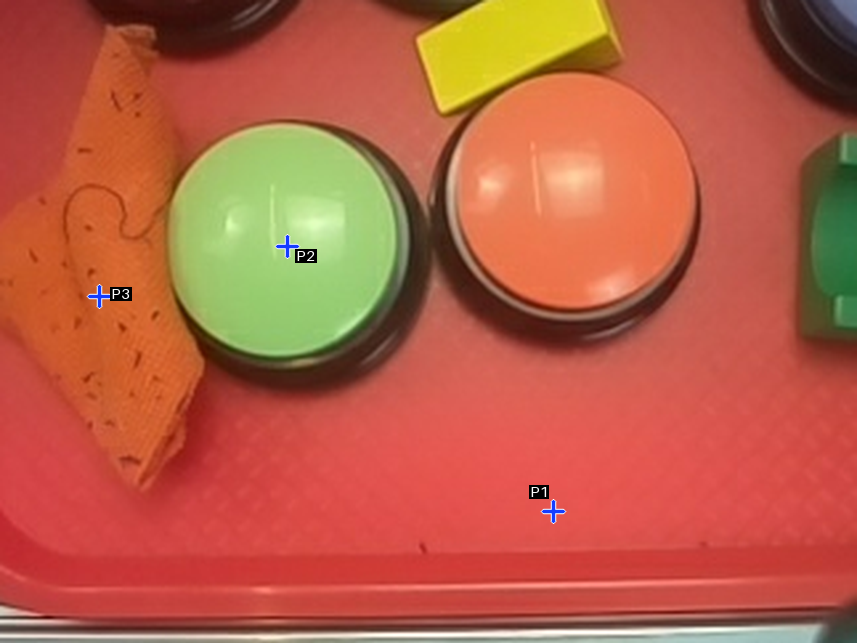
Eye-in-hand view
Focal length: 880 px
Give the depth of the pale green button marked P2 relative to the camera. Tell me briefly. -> I'd estimate 257 mm.
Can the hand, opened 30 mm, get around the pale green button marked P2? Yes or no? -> No.
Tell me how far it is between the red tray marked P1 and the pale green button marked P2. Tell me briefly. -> Best guess: 119 mm.
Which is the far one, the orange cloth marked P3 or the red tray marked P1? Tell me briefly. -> The red tray lies farther out.
